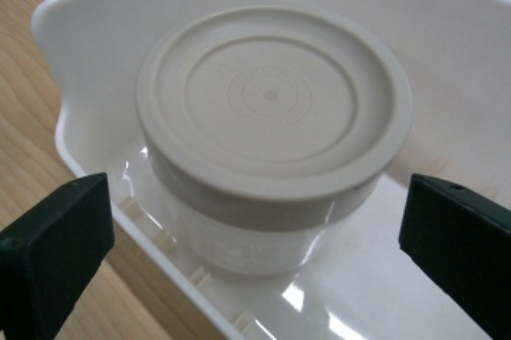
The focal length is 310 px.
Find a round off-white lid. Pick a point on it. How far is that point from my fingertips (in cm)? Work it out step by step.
Where the fingertips would meet: at (252, 185), depth ≈ 11.2 cm
Round off-white lid: at (273, 89), depth ≈ 9.9 cm
Forward = object depth − fingertip depth = 9.9 − 11.2 = -1.3 cm
Right of the fingertips ≈ 0.6 cm
Down from the fingertips ≈ -3.1 cm
Distance = √(forward² + right² + down²) = √((-1.3)² + 0.6² + (-3.1)²) = 3.4 cm
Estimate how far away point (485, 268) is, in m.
0.066
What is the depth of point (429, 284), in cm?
14.5
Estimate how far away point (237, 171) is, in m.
0.078
